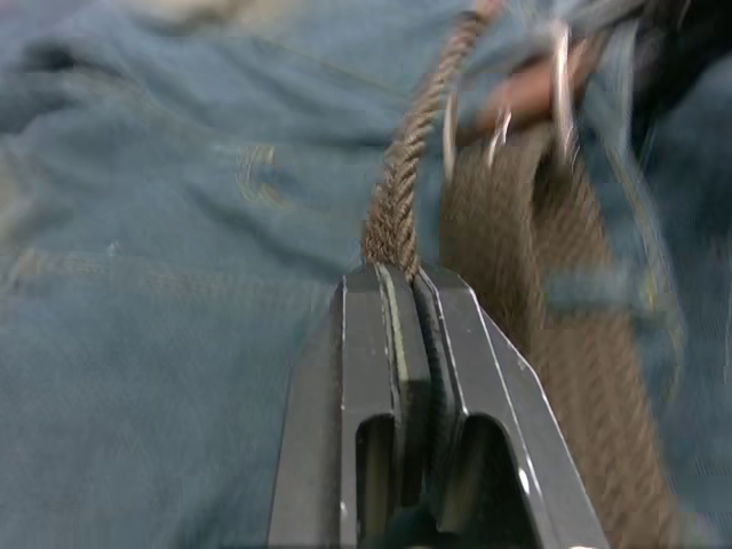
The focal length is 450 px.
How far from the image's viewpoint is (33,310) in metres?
0.191

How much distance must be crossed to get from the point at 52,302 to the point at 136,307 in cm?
3.8

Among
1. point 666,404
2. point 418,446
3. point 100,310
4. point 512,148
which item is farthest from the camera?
point 100,310

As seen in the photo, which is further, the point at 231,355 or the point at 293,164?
the point at 293,164

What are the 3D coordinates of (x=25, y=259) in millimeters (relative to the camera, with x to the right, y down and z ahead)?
(-153, -5, 206)

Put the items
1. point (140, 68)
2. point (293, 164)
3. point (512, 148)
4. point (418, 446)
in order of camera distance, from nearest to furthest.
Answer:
point (418, 446) < point (512, 148) < point (293, 164) < point (140, 68)

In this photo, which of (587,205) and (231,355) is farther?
(231,355)

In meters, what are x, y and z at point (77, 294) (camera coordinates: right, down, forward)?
(-0.122, 0.010, 0.194)

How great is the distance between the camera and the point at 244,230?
20.9cm

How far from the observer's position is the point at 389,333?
0.226 feet

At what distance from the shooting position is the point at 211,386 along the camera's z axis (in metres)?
0.167

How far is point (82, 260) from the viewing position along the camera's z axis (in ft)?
0.672

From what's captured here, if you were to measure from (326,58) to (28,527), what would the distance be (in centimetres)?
28.1

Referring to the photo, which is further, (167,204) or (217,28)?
(217,28)

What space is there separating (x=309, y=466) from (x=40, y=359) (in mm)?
173

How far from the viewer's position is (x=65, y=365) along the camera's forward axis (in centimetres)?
17.7

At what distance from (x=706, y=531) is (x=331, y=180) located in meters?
0.191

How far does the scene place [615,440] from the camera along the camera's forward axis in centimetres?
9.8

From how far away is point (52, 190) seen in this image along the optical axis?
0.226m

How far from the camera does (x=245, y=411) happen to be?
161 millimetres

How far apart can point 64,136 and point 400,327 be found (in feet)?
0.824

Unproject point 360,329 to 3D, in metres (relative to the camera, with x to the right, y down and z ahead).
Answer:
(0.000, 0.009, 0.068)

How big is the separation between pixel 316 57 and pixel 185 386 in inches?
8.99
